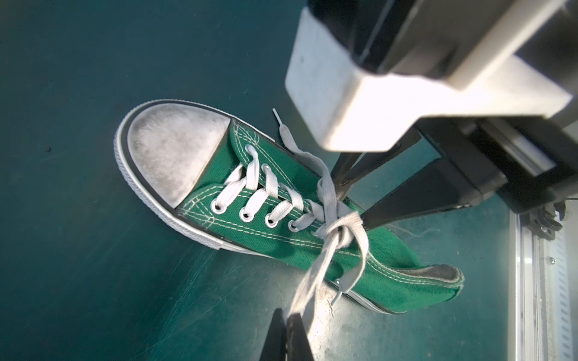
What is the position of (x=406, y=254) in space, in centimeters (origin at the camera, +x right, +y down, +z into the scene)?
(10.5, 4.8, 17.5)

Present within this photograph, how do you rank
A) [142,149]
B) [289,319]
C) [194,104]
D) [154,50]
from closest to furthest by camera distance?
[289,319], [142,149], [194,104], [154,50]

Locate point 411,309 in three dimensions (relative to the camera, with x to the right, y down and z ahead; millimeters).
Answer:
(98, 83, 157)

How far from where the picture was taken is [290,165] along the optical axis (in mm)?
158

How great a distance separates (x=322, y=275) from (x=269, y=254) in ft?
0.121

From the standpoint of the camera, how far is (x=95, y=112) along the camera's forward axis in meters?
0.147

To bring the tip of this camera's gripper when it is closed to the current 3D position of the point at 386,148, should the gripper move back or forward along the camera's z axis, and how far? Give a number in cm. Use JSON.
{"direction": "back", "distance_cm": 3.4}

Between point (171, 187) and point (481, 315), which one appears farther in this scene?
point (481, 315)

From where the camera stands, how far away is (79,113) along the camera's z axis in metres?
0.143

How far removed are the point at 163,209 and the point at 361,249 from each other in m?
0.126

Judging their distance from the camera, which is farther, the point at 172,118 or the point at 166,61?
the point at 166,61

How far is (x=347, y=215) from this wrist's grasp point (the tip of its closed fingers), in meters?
0.065

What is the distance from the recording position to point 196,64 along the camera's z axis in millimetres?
180

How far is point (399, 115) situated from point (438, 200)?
0.070 m

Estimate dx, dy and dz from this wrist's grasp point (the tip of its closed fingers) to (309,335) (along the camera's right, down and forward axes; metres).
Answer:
(0.021, 0.060, 0.076)

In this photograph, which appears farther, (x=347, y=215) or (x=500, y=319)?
(x=500, y=319)

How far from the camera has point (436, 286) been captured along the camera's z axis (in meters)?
0.146

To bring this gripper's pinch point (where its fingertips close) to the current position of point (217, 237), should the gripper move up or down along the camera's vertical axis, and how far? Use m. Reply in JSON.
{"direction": "up", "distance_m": 0.024}

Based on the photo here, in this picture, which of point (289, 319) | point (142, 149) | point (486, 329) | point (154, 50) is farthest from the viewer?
point (486, 329)

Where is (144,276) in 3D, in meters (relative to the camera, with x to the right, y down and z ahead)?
(-0.097, 0.052, 0.139)

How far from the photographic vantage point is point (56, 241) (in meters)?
0.127

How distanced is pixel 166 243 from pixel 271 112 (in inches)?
5.50

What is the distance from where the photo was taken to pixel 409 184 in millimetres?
113

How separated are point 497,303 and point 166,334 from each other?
383 mm

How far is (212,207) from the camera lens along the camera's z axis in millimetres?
124

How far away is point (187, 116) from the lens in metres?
0.130

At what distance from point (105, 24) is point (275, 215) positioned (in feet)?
0.643
